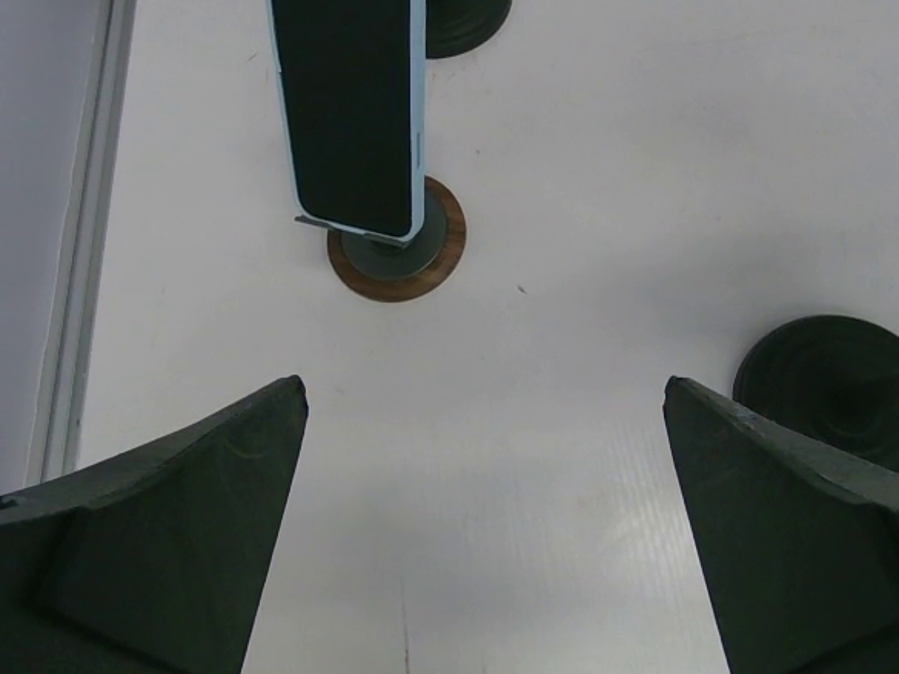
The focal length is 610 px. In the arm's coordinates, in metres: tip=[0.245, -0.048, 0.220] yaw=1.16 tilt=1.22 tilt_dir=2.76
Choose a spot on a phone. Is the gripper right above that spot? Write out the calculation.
Phone: at (345, 0)
Going straight down, the gripper lands at: (527, 468)
Offset right in the image ≈ -0.065 m
Offset up in the image ≈ 0.182 m
Image right, in the arm's axes = (cos(yaw), sin(yaw)) = (cos(1.16), sin(1.16)) = (0.399, 0.917)
Image up, in the arm's axes = (-sin(yaw), cos(yaw)) = (-0.917, 0.399)
Move = offset right × image right + offset up × image up = -0.065 × (0.399, 0.917) + 0.182 × (-0.917, 0.399) = (-0.193, 0.013) m
Target = tip + move = (0.245, -0.048) + (-0.193, 0.013) = (0.052, -0.035) m
Length of the move = √((-0.193)² + 0.013²) = 0.193 m
Lined up (within 0.02 m)? 0.193 ≥ 0.02, so no
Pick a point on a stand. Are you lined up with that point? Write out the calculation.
Stand: at (836, 379)
Going straight down, the gripper lands at: (527, 468)
Offset right in the image ≈ 0.176 m
Offset up in the image ≈ 0.044 m
Image right, in the arm's axes = (cos(yaw), sin(yaw)) = (cos(1.16), sin(1.16)) = (0.399, 0.917)
Image up, in the arm's axes = (-sin(yaw), cos(yaw)) = (-0.917, 0.399)
Move = offset right × image right + offset up × image up = 0.176 × (0.399, 0.917) + 0.044 × (-0.917, 0.399) = (0.030, 0.179) m
Target = tip + move = (0.245, -0.048) + (0.030, 0.179) = (0.275, 0.131) m
Length of the move = √(0.030² + 0.179²) = 0.181 m
Lined up (within 0.02 m)? 0.181 ≥ 0.02, so no
